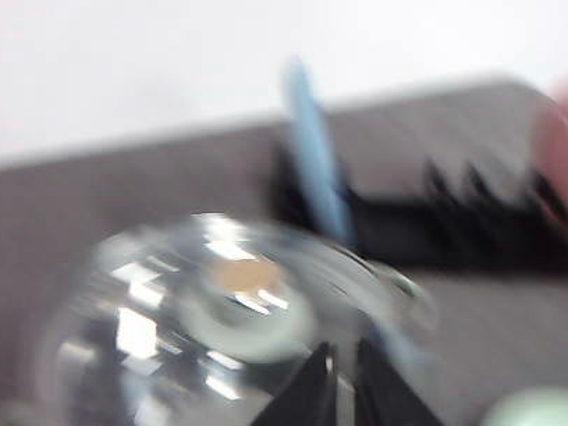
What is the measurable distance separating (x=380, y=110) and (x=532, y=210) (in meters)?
0.320

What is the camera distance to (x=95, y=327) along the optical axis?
0.420 meters

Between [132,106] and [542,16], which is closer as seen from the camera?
[132,106]

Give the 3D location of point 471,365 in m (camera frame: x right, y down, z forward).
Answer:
(0.176, 0.144, 0.583)

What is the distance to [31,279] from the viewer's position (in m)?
0.630

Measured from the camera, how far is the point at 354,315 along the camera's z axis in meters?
0.462

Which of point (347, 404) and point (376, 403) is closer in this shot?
point (376, 403)

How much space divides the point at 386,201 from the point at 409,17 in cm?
36.8

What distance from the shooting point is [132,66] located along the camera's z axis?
2.590 ft

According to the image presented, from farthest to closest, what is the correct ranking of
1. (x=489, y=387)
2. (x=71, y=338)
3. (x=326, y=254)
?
1. (x=489, y=387)
2. (x=326, y=254)
3. (x=71, y=338)

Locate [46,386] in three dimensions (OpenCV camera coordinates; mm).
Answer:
(-131, 97, 373)

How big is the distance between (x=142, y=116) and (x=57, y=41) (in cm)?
14.7

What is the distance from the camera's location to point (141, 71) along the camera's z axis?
801mm

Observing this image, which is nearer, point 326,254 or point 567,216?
point 326,254

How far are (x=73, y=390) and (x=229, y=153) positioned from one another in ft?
1.590

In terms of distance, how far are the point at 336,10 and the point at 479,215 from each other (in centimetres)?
37.8

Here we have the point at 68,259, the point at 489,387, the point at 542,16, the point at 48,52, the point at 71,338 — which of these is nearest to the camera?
the point at 71,338

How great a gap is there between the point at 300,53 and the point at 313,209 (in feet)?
1.234

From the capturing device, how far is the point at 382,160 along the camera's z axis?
0.863 metres

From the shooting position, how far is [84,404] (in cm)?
40.7

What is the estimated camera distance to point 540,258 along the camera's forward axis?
68.5 cm

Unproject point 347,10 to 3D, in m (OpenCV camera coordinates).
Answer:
(0.091, -0.291, 0.903)

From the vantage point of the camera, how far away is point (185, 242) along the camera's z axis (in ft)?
1.526
